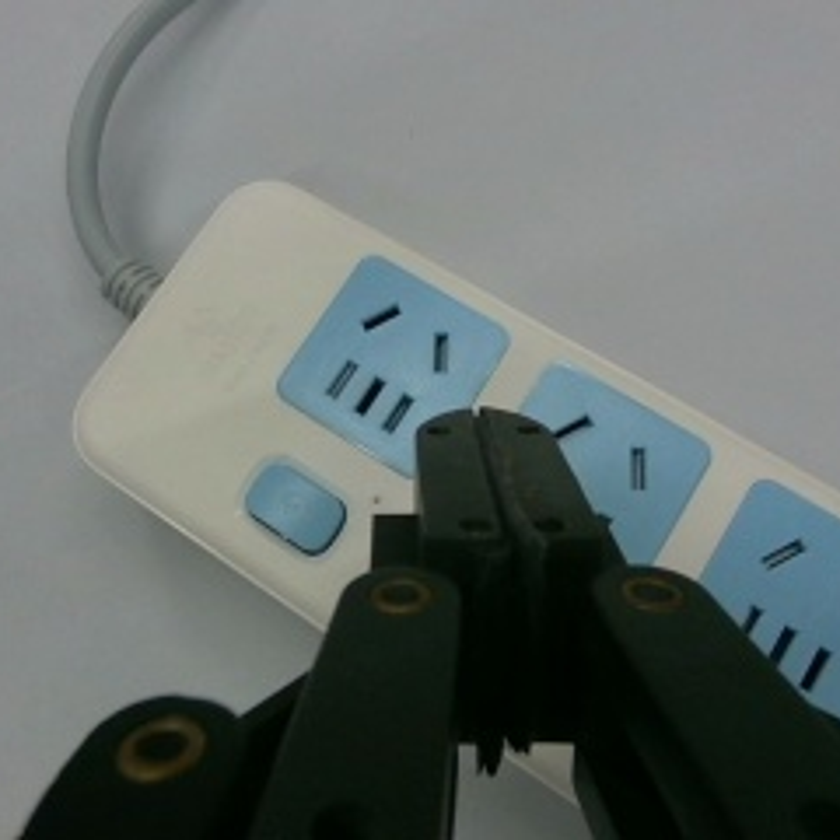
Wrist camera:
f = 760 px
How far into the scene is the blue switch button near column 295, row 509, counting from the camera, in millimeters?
about 139 mm
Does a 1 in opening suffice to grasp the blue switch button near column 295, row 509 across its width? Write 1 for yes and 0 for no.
1
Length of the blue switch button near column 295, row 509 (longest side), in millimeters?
about 18 mm
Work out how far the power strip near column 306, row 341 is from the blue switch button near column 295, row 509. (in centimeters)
about 3.3 cm
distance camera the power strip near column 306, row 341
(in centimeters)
about 14.8 cm
